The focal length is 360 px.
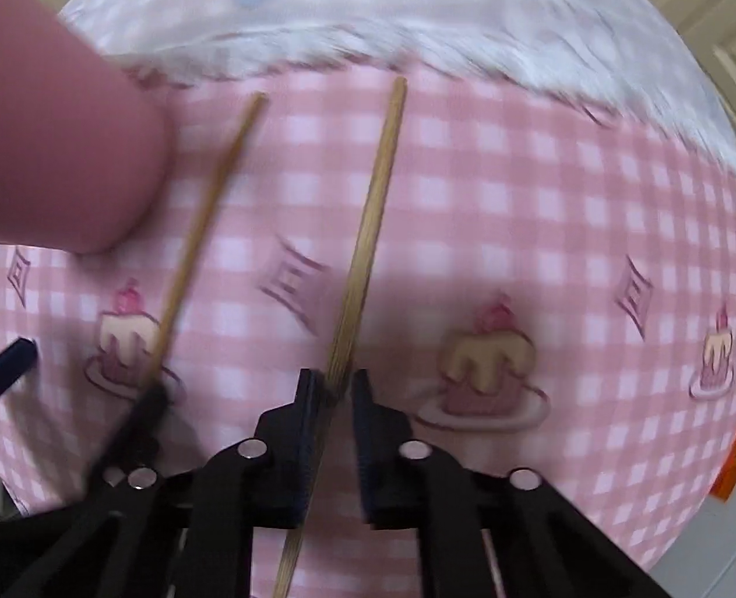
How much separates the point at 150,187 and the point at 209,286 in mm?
48

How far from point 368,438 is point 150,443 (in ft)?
0.261

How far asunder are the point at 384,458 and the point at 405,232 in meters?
0.076

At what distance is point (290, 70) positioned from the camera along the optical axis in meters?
0.122

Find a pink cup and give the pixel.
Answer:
[24, 148]

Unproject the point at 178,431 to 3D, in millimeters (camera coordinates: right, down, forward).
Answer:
(-77, 55, 127)

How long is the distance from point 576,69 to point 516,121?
0.051 metres

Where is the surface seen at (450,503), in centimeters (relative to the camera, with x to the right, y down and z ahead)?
(1.8, 4.2, 6.4)

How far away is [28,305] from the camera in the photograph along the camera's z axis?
0.408 ft

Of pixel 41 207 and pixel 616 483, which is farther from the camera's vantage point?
pixel 616 483

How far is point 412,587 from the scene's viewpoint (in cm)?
12.9

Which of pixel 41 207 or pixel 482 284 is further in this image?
pixel 482 284

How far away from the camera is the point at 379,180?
4.91 inches

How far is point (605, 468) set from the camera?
12.8cm

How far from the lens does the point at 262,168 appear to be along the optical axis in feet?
0.407

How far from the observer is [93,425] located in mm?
126

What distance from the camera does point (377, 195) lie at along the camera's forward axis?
0.409 ft
